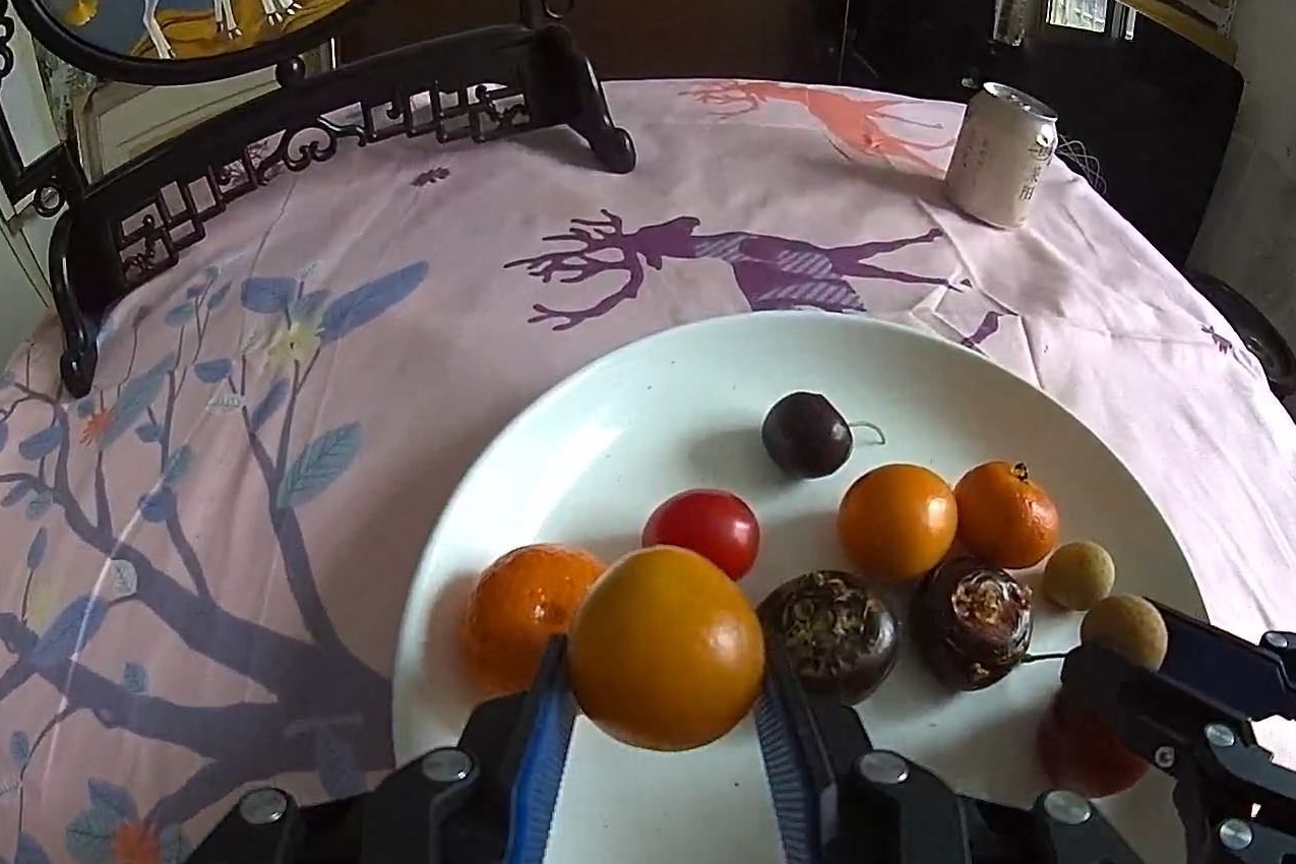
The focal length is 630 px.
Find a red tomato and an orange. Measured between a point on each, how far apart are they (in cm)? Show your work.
Red tomato: at (715, 526), depth ≈ 17.2 cm
Orange: at (664, 650), depth ≈ 10.2 cm
Difference in the image plane ≈ 2.2 cm
Depth difference = 17.2 - 10.2 = 7.0 cm
Distance = √(difference in the image plane² + depth difference²) = √(2.2² + 7.0²) = 7.3 cm
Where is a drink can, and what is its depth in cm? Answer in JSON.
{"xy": [1008, 131], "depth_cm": 29.8}
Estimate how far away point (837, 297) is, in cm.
27.9
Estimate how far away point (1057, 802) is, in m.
0.064
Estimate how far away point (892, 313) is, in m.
0.270
